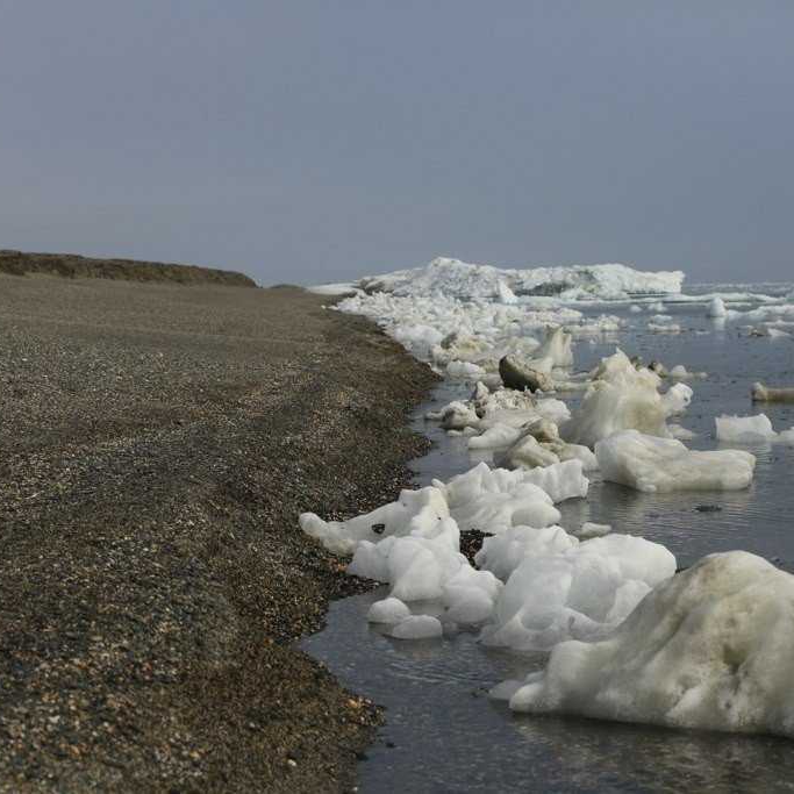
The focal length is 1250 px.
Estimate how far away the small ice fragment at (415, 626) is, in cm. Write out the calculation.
Edge pixels: (388, 630), (443, 630)
Physical size ≈ 40.8 cm
Size in pixels = 443 - 388 = 55 px
Distance = focal length * physical size / size in pixels = 1250 * 40.8 / 55 = 927.3 cm
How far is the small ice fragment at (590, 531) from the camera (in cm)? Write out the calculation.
Edge pixels: (574, 533), (611, 525)
Physical size ≈ 38.4 cm
Size in pixels = sqrt((611 - 574)^2 + (533 - 525)^2) = 38 px
Distance = focal length * physical size / size in pixels = 1250 * 38.4 / 38 = 1263.2 cm
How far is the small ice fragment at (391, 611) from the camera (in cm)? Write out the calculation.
Edge pixels: (367, 619), (407, 605)
Physical size ≈ 32.4 cm
Size in pixels = sqrt((407 - 367)^2 + (619 - 605)^2) = 42 px
Distance = focal length * physical size / size in pixels = 1250 * 32.4 / 42 = 964.3 cm
